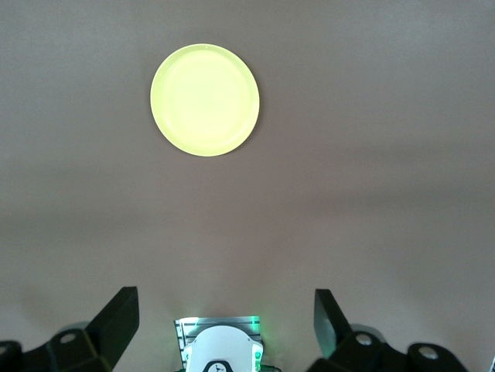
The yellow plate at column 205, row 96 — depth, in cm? 51.9
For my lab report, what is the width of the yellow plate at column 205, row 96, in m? 0.184
